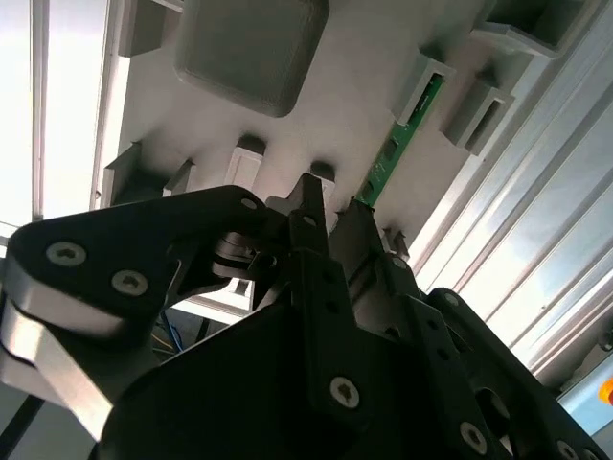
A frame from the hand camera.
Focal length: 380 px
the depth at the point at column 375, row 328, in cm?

10.8 cm

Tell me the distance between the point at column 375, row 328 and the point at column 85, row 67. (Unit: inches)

8.8 in

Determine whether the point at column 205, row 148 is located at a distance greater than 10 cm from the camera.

yes

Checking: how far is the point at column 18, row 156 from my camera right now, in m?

0.251 m

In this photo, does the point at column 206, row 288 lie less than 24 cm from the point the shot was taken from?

yes

